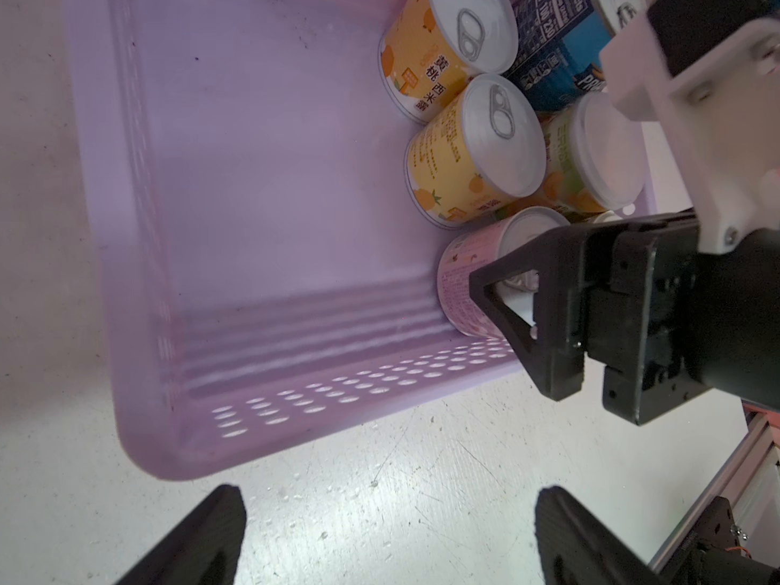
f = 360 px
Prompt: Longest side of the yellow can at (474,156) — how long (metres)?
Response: 0.094 metres, roughly.

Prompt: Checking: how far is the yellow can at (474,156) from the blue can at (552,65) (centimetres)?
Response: ~9.3 centimetres

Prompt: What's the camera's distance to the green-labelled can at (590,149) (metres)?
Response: Looks like 0.231 metres.

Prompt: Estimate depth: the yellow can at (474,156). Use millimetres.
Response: That's 212 millimetres.

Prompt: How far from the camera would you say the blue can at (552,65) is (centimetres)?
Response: Approximately 23.9 centimetres.

